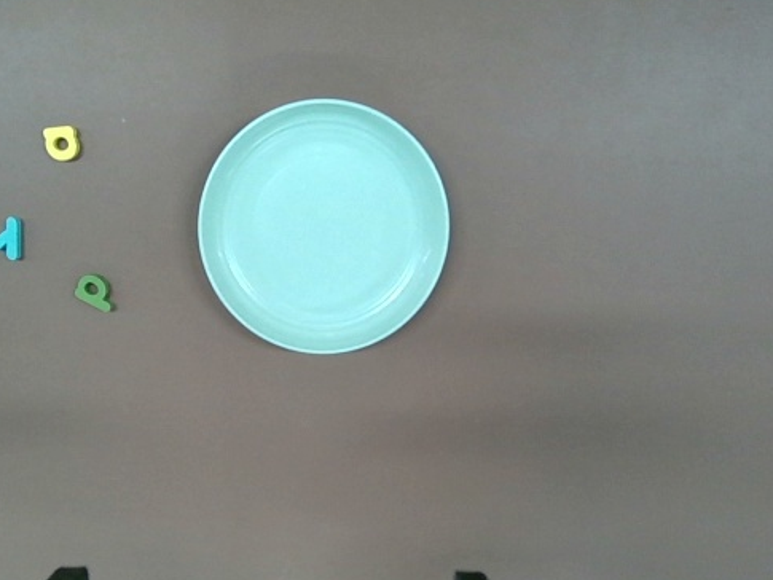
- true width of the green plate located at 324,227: 20.0 cm
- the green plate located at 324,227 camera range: 50.7 cm
